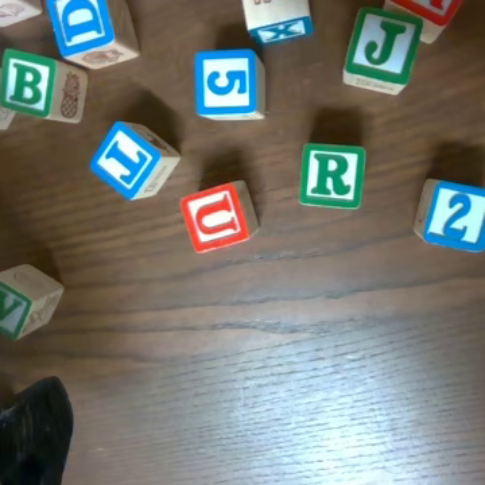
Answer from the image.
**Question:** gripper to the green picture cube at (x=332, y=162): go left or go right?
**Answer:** right

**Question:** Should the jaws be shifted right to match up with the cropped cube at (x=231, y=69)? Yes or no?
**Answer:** no

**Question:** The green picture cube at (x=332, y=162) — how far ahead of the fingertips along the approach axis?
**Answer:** 13.5cm

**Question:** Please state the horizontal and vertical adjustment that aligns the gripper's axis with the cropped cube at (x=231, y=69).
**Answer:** left 2.3cm and up 5.9cm

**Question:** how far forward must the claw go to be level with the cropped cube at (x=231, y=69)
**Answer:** 15.2cm

